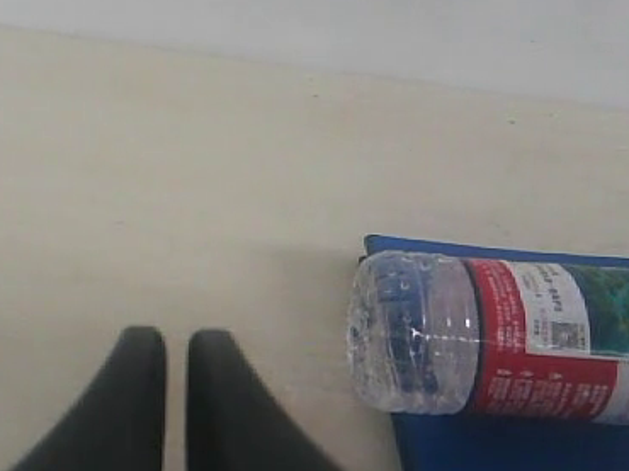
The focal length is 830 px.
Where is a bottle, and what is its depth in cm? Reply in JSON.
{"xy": [483, 335], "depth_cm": 29.9}
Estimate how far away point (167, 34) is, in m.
0.676
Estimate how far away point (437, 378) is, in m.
0.300
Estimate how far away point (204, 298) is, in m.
0.425
